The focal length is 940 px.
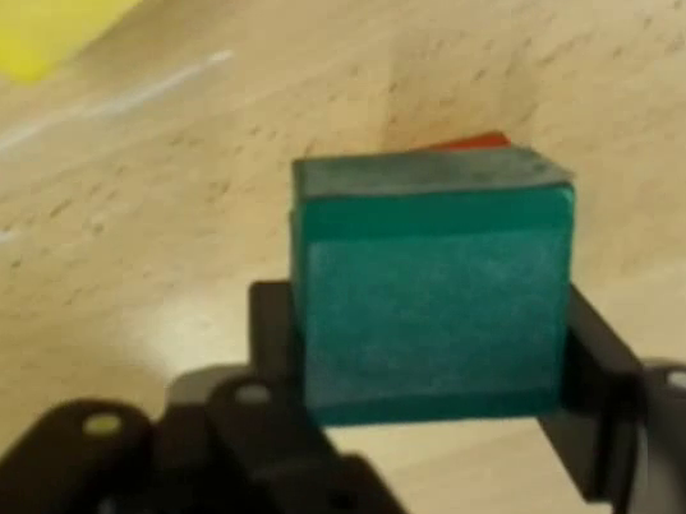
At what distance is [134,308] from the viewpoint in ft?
0.848

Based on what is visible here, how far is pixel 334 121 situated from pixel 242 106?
2.4 centimetres

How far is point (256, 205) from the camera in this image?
0.249 m

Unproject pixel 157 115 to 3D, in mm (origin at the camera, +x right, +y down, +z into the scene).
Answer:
(-47, -36, 237)

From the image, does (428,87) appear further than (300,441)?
Yes

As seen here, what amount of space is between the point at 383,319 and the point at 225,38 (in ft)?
0.359

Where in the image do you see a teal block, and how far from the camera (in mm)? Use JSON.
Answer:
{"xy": [436, 300], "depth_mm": 150}

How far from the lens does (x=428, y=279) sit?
0.149 meters

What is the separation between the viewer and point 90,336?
10.29 inches

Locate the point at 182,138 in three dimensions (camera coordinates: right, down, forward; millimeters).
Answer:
(-42, -30, 240)

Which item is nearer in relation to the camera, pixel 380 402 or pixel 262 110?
pixel 380 402

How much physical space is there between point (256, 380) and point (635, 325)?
7.00 inches

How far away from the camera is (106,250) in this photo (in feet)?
0.825

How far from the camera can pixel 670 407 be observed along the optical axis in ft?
0.404

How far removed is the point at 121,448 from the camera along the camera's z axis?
0.107 m

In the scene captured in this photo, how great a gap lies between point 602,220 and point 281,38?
100mm

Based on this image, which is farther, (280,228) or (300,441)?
(280,228)

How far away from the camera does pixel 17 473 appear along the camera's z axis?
102 mm
